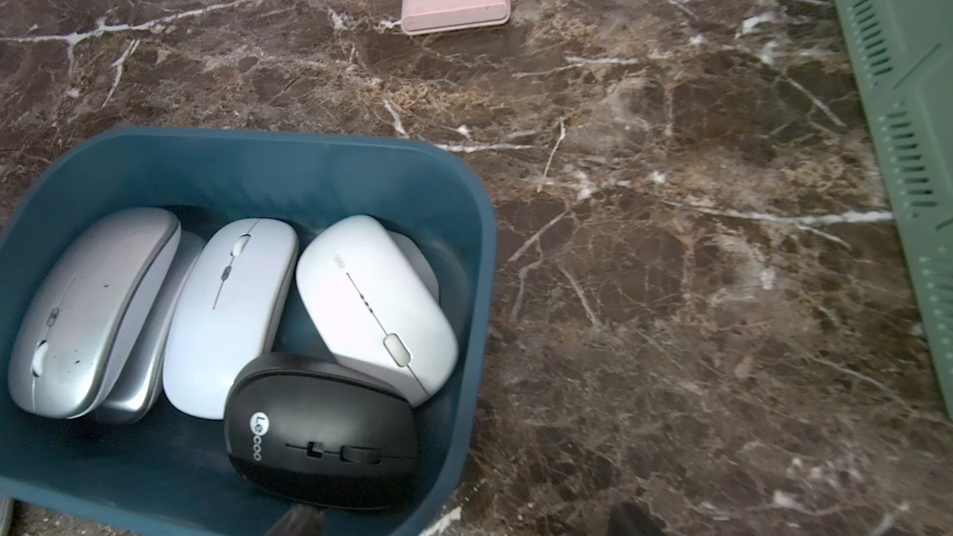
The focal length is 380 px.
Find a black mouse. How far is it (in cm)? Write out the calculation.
Pixel: (324, 436)
Opposite edges: (225, 409), (416, 458)
Size in pixels = sqrt((416 - 225)^2 + (458 - 409)^2) = 197 px
Actual size: about 8.8 cm
Depth = focal length * actual size / size in pixels = 380 * 8.8 / 197 = 17.0 cm
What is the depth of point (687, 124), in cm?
23.6
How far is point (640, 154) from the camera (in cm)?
23.3
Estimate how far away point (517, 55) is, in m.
0.27
